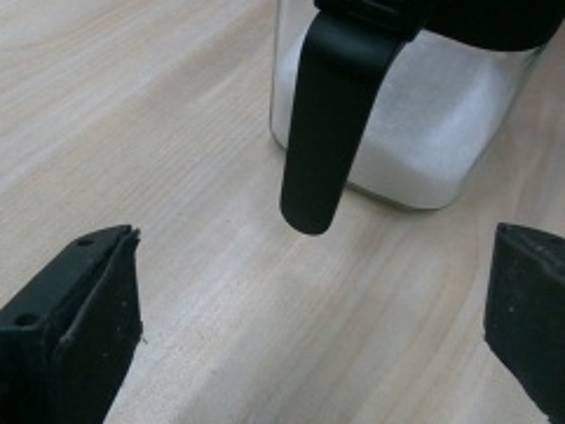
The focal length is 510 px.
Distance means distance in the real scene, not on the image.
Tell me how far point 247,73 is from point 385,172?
0.08 m

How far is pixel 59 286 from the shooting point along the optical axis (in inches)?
2.83

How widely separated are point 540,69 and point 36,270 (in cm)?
21.9

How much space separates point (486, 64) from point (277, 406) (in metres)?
0.10

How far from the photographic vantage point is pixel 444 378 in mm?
140

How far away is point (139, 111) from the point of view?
0.19 metres

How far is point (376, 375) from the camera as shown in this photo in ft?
0.45

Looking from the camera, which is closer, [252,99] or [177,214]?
[177,214]

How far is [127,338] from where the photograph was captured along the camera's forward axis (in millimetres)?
90

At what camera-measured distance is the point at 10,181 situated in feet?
0.56

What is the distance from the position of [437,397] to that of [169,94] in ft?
0.47

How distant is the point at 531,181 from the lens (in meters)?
0.19

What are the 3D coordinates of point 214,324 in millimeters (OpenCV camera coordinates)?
(-19, 32, 144)

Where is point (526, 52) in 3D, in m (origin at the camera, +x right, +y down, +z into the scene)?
(0.058, -0.038, 0.123)

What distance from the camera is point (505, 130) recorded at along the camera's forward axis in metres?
0.20

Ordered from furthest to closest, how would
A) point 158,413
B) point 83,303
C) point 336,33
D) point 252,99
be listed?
point 252,99 > point 158,413 > point 336,33 > point 83,303

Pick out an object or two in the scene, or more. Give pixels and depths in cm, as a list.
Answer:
- hinged lid (329, 113): 11.3 cm

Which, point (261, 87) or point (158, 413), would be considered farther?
point (261, 87)
